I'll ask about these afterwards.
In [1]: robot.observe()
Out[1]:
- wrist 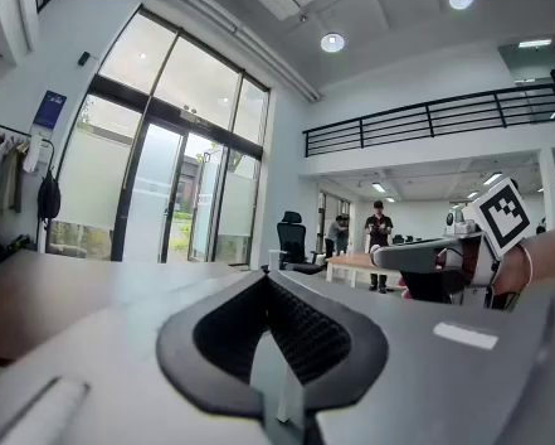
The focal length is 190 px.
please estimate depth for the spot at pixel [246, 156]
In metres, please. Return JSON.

{"answer_m": 3.73}

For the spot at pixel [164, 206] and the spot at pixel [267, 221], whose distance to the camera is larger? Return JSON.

{"answer": "spot at pixel [267, 221]"}

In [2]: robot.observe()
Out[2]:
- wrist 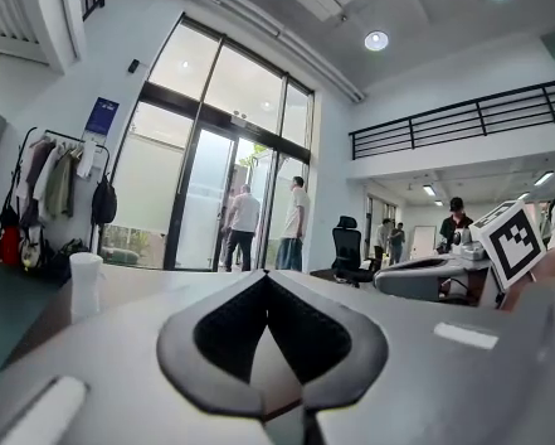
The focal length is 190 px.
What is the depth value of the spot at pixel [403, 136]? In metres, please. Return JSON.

{"answer_m": 3.51}

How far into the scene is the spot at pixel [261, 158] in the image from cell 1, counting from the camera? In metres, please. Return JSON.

{"answer_m": 3.97}

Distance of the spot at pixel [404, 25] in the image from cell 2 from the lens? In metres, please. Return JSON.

{"answer_m": 2.30}

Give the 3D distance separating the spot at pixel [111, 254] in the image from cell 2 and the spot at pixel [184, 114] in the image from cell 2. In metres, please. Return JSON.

{"answer_m": 2.20}

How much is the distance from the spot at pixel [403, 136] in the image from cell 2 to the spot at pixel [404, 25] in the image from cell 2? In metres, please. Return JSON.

{"answer_m": 2.58}

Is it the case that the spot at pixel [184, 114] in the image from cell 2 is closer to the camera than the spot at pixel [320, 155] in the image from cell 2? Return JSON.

{"answer": true}

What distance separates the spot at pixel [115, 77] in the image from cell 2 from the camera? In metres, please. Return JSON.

{"answer_m": 1.39}

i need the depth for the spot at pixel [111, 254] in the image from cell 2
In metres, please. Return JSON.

{"answer_m": 2.00}

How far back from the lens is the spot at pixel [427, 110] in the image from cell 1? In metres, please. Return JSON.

{"answer_m": 2.84}

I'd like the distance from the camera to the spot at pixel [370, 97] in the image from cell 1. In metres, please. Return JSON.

{"answer_m": 3.59}

